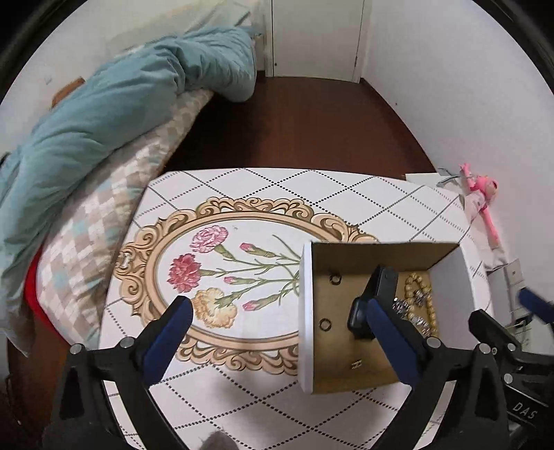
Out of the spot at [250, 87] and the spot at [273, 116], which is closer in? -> spot at [250, 87]
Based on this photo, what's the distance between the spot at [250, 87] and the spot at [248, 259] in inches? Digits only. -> 42.4
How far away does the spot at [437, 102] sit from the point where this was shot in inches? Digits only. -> 27.7
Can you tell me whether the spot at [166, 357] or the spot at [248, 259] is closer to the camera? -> spot at [166, 357]
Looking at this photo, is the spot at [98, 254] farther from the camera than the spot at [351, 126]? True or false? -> false
